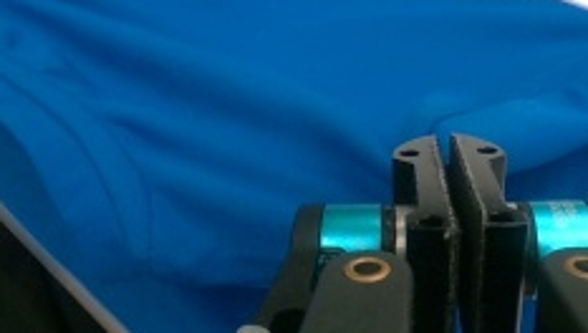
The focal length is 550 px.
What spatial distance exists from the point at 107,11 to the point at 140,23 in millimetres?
17

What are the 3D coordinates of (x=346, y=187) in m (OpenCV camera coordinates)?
(0.017, 0.007, 0.172)

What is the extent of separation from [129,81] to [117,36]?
19mm

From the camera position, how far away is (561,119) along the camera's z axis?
164 millimetres

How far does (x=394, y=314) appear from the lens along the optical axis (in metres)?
0.063

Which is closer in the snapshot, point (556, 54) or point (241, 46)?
point (556, 54)

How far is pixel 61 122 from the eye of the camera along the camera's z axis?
0.647ft

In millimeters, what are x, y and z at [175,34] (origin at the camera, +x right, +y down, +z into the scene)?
(-43, -49, 217)

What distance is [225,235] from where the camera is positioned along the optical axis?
173 mm

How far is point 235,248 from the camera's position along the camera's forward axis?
0.564 feet

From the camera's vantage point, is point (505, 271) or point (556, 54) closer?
point (505, 271)

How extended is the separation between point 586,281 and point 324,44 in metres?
0.158

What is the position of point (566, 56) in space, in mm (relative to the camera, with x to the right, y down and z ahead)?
(98, -40, 186)

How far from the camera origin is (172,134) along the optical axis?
192mm

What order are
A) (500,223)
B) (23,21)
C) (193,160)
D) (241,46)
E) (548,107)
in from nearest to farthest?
(500,223)
(548,107)
(193,160)
(241,46)
(23,21)

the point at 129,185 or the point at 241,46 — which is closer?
the point at 129,185

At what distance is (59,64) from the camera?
0.721 feet

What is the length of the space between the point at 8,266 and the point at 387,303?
347mm

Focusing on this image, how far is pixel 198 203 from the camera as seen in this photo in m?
0.178

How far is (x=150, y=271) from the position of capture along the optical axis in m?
0.175

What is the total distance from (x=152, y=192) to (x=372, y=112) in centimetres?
7.6

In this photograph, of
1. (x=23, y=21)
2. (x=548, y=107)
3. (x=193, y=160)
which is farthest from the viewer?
(x=23, y=21)

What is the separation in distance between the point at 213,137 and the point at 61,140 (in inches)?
1.88
